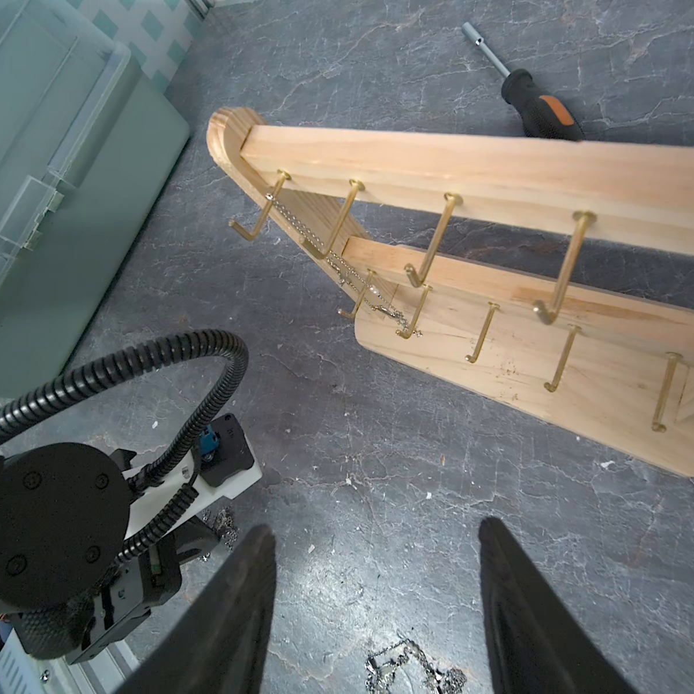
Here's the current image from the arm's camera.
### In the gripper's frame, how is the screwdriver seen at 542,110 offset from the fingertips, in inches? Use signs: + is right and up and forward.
4.9, 3.9, 10.7

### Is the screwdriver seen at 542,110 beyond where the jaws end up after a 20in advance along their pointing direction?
no

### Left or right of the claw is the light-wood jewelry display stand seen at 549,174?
right

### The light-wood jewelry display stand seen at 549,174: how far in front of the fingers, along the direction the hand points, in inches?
2.4

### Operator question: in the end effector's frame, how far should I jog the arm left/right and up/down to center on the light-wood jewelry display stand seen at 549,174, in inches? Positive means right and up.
2.0, 3.0

